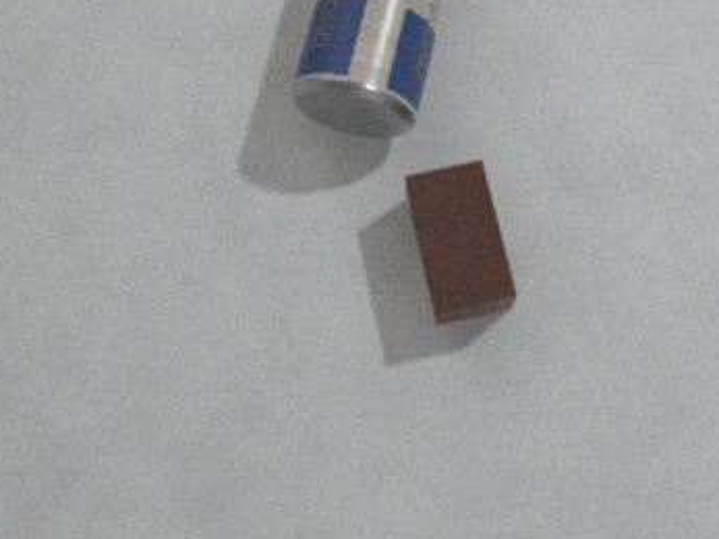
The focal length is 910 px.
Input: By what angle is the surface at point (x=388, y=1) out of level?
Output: 17 deg
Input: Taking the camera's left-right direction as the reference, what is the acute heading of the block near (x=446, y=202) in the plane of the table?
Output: 78 deg
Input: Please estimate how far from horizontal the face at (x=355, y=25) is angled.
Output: 6 deg
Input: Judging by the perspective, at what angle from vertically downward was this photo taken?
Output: 13 deg
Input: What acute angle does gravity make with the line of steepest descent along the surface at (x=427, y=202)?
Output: 90 deg
